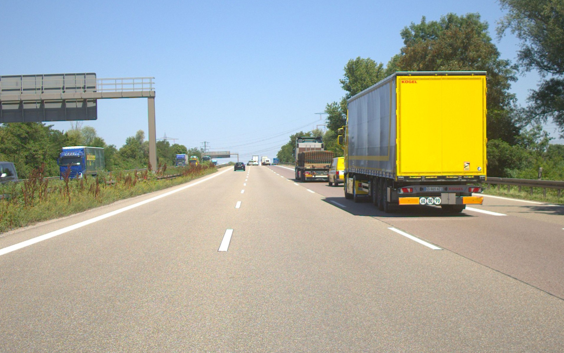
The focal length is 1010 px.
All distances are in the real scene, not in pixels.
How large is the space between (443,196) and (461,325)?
1946cm

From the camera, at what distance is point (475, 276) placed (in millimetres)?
13684

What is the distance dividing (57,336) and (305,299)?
335cm

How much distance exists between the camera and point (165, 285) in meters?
12.9

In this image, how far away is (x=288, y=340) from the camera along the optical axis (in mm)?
8975

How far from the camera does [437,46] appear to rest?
69.8 metres

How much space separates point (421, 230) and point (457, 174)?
16.1 ft

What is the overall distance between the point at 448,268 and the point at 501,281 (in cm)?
172

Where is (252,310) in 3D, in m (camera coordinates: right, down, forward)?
(-0.30, 1.39, 10.61)

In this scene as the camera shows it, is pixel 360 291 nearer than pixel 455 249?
Yes

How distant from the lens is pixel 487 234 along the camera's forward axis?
849 inches

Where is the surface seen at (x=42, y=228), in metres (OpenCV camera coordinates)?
(-5.85, 1.25, 24.78)

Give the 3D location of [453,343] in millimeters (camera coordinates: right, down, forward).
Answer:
(1467, 1416, 8690)

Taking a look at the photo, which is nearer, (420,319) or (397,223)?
(420,319)

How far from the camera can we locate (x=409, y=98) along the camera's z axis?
27284mm

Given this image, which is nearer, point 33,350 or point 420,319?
point 33,350

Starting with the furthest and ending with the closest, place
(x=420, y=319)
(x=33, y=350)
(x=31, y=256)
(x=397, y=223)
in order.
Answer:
1. (x=397, y=223)
2. (x=31, y=256)
3. (x=420, y=319)
4. (x=33, y=350)

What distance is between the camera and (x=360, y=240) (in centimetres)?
2005

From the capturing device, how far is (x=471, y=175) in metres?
27.5

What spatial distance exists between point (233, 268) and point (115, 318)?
15.9 ft

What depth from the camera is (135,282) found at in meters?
13.2

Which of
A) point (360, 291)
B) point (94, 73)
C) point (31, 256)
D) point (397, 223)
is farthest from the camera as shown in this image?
point (94, 73)

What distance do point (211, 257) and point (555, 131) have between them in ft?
156
